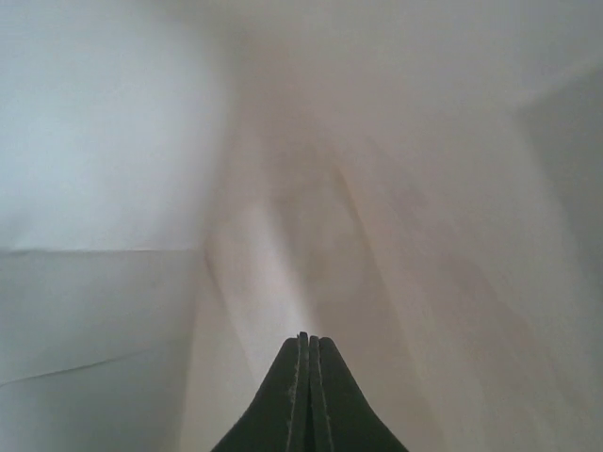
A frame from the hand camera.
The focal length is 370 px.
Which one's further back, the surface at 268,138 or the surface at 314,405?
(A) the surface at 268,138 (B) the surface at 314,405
(A)

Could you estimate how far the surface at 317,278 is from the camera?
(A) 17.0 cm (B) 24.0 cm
(B)

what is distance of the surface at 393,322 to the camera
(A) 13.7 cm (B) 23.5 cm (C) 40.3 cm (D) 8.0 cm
(B)

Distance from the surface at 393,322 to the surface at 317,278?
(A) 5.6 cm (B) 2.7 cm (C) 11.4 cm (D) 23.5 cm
(A)

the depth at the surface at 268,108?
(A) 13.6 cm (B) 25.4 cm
(B)

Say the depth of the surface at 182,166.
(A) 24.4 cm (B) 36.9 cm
(A)

